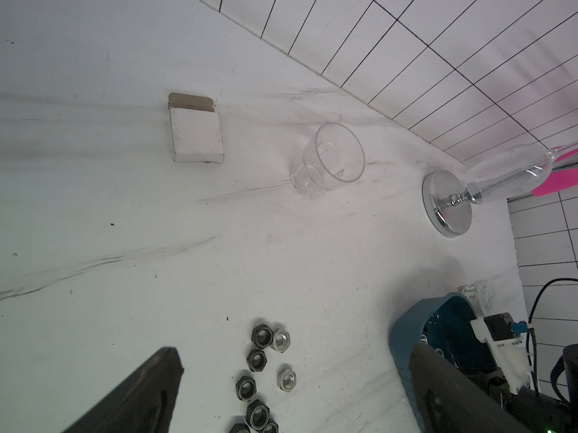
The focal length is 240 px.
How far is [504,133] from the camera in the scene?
0.572 metres

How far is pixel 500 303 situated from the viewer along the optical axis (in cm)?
59.1

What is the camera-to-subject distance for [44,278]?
0.740 feet

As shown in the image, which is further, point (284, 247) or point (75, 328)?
point (284, 247)

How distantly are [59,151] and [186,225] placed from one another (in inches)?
5.77

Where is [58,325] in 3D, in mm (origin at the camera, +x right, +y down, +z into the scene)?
(-215, 95, 222)

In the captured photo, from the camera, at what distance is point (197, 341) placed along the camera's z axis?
0.896 feet

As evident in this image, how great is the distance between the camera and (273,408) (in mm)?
295

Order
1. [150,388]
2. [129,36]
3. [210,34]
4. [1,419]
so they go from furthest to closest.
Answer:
1. [210,34]
2. [129,36]
3. [1,419]
4. [150,388]

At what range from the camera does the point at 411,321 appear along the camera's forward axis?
0.383m

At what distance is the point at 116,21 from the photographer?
0.316 meters

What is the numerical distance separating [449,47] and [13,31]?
0.609 meters

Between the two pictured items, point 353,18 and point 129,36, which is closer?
point 129,36

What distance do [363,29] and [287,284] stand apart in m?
0.418

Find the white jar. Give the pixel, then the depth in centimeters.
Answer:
[487, 296], 46.7 centimeters

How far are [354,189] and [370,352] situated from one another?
255 millimetres

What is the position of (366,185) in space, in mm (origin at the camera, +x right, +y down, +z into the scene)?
(147, -55, 467)

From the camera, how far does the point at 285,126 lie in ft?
1.337
